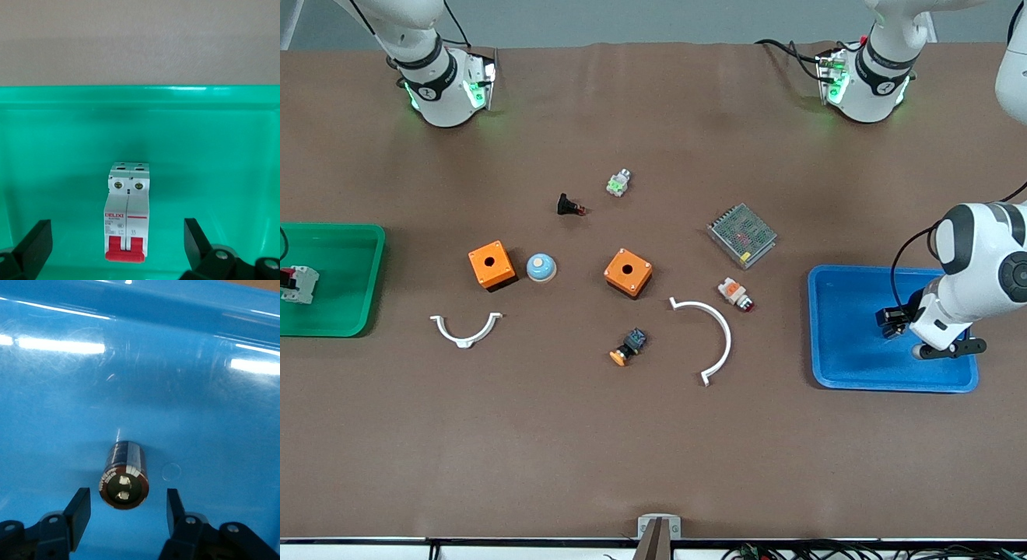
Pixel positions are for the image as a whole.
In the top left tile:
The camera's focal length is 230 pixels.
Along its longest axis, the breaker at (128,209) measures 3.4 in.
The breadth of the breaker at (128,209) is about 1.4 in.
